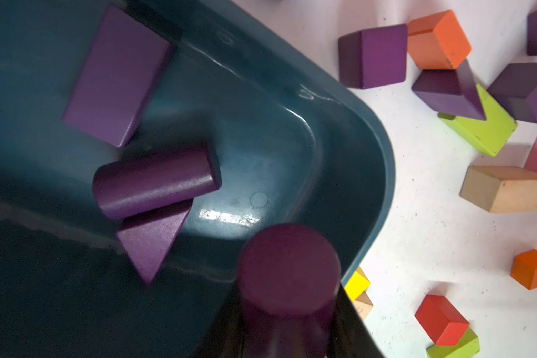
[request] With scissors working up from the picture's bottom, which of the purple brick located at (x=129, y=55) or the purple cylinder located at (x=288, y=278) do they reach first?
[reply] the purple cylinder
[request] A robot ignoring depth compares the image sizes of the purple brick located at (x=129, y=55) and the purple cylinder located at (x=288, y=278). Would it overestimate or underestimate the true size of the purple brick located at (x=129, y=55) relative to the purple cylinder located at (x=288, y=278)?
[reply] underestimate
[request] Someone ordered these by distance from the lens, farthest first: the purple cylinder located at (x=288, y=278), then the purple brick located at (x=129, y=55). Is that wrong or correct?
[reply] wrong
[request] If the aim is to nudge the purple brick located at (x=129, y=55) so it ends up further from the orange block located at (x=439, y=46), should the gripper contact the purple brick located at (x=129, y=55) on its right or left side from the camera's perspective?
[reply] right
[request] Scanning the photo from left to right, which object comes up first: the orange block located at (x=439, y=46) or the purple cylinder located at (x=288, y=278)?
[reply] the purple cylinder
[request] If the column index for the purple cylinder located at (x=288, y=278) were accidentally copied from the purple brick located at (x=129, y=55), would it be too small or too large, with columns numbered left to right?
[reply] too small
